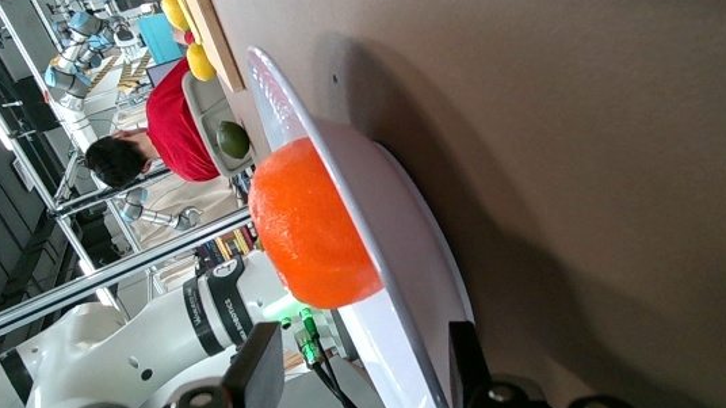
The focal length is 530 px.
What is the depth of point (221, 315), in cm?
71.3
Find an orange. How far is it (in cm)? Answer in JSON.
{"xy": [306, 229], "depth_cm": 18.6}
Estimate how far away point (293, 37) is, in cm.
31.0
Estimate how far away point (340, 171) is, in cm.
14.5
